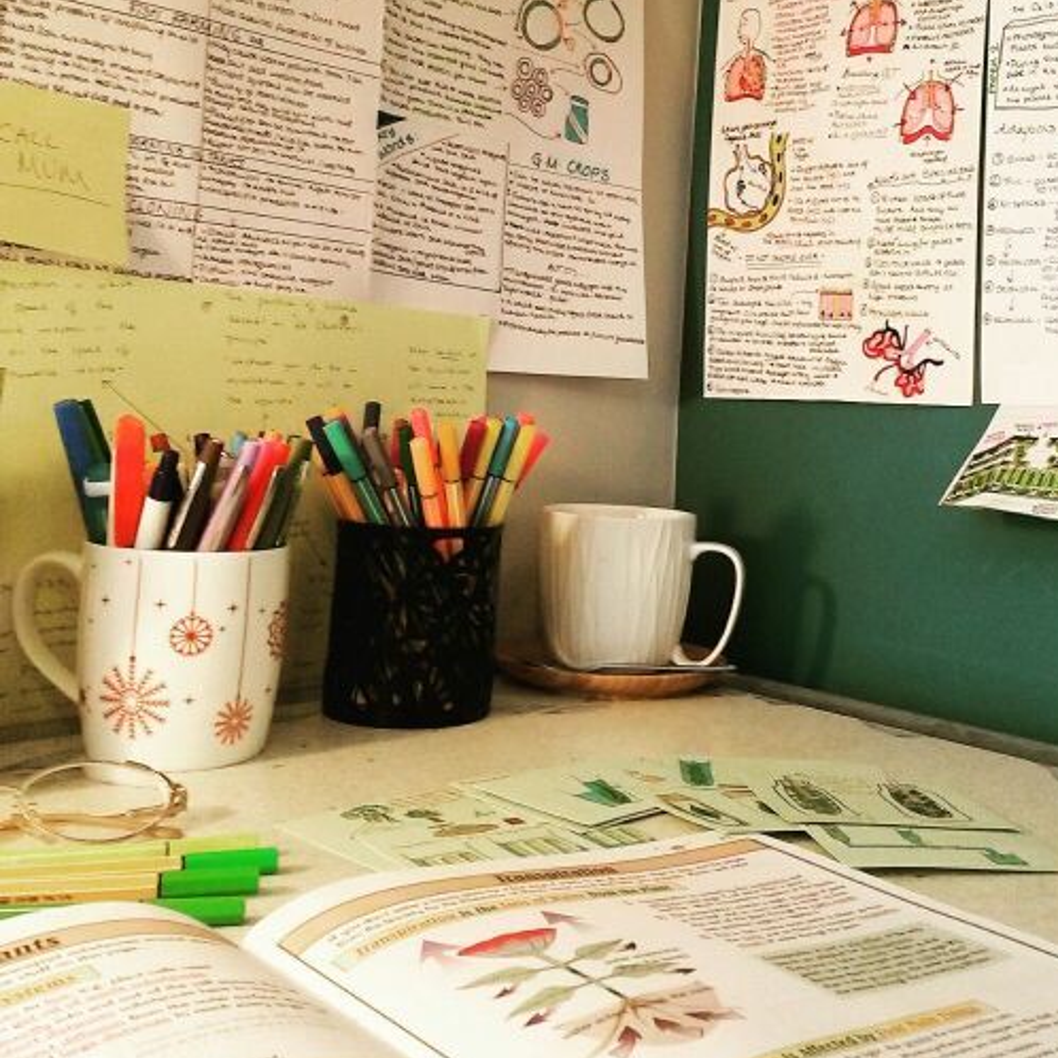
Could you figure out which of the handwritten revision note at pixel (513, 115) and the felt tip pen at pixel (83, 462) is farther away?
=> the handwritten revision note
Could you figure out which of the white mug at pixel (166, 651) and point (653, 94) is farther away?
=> point (653, 94)
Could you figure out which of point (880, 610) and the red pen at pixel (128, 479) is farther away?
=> point (880, 610)
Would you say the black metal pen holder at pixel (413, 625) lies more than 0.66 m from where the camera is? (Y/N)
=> Y
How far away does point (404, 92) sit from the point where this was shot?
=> 116.4 cm
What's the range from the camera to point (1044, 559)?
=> 114.3 cm
